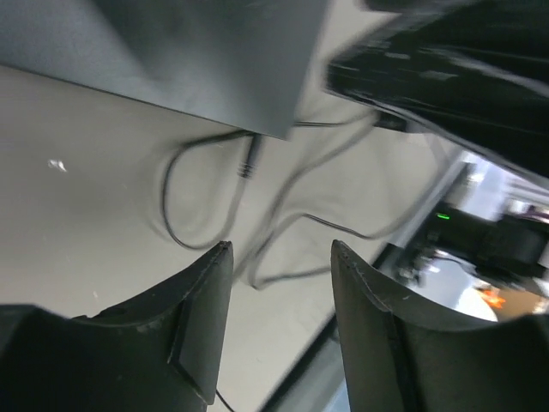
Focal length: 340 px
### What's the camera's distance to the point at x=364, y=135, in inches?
11.1 in

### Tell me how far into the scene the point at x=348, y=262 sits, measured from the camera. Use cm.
11.5 cm

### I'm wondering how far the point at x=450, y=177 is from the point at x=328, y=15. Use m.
0.338 m

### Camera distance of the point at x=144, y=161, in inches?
6.4 in

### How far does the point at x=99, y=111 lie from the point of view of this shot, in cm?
14.1 cm

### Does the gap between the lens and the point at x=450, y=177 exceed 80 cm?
no

